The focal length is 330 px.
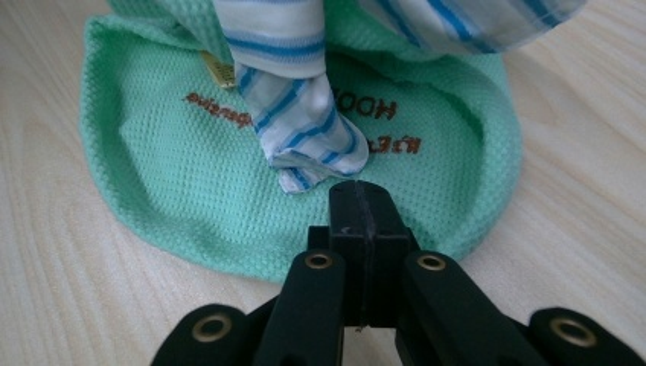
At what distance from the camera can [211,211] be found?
0.125 metres

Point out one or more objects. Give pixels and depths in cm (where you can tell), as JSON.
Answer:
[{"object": "striped cloth", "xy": [305, 128]}, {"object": "green cloth", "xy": [168, 174], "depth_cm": 13.2}]

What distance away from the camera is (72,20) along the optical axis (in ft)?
0.568

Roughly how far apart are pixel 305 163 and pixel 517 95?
9.1 centimetres

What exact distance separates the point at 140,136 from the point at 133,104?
1.8 cm

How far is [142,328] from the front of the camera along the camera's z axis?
11.1cm

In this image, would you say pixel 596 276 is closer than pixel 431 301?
No

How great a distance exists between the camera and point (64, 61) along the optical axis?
162 millimetres

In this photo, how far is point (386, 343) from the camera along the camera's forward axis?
0.320 feet

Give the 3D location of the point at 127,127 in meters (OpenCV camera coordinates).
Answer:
(-0.084, -0.024, 0.142)

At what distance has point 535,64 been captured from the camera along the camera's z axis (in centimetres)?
13.8

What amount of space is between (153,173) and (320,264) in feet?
0.324

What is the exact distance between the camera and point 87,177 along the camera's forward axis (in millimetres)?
135

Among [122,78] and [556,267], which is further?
[122,78]

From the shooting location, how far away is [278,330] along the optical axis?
4.8cm

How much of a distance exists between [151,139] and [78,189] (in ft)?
0.114

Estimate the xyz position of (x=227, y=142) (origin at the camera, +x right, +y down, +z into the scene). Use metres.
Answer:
(-0.039, -0.016, 0.135)

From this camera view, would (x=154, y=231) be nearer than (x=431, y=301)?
No
